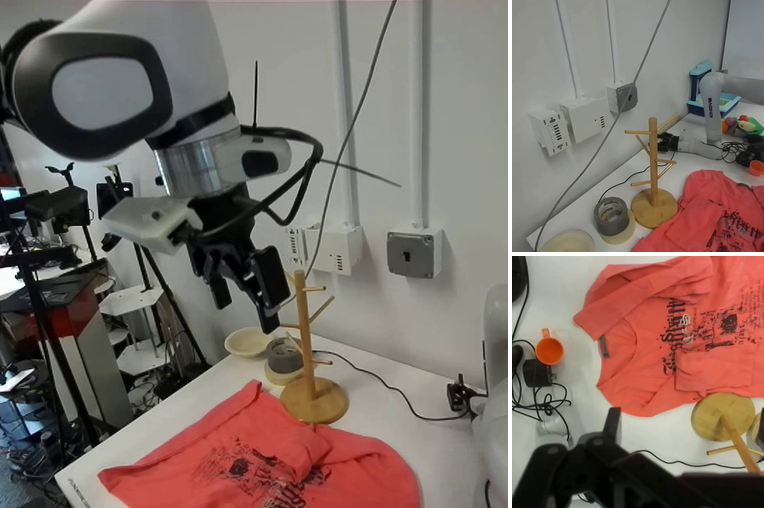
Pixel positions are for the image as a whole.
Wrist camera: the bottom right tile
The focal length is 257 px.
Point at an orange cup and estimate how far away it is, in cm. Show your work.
Location: (549, 350)
Edges: (539, 340), (559, 361)
Size in the image = √((559 - 539)² + (361 - 340)²) = 29 px
Real size ≈ 6.0 cm
Distance = focal length · real size / size in the image = 257 · 6.0 / 29 = 53.2 cm
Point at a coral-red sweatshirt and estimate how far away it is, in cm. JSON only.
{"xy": [656, 364], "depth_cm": 60.2}
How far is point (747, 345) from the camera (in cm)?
58.8
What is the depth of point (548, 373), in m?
0.572
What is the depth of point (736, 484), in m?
0.091
